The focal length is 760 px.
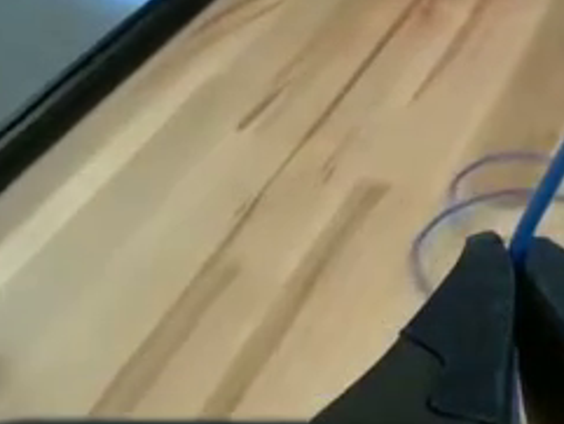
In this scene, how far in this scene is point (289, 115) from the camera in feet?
1.44

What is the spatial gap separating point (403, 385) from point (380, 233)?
0.979 ft

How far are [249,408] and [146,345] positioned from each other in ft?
0.20

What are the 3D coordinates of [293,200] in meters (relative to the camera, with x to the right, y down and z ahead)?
(0.007, -0.006, 0.390)

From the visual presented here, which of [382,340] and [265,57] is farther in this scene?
[265,57]

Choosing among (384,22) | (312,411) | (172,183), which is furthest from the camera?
(384,22)

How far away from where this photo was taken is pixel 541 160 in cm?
36.7

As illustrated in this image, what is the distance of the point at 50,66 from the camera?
2179mm

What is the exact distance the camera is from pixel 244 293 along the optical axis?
1.165ft

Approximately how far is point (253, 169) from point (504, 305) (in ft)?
1.11

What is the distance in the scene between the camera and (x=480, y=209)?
355mm

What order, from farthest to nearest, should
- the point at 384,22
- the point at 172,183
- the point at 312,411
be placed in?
the point at 384,22, the point at 172,183, the point at 312,411

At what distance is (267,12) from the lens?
0.52 m

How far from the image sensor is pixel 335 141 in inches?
16.28

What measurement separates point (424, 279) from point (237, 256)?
0.09 metres

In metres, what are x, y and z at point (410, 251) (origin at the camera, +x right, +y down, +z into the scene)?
(0.060, 0.018, 0.348)

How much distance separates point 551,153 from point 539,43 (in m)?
0.10

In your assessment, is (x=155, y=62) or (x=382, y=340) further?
(x=155, y=62)

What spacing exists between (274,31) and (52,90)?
140 millimetres

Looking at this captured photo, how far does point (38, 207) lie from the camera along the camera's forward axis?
1.417 feet

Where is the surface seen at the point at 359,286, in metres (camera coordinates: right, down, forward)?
(0.035, 0.033, 0.342)

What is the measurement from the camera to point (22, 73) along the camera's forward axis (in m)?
2.18

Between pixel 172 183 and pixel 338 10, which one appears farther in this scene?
pixel 338 10
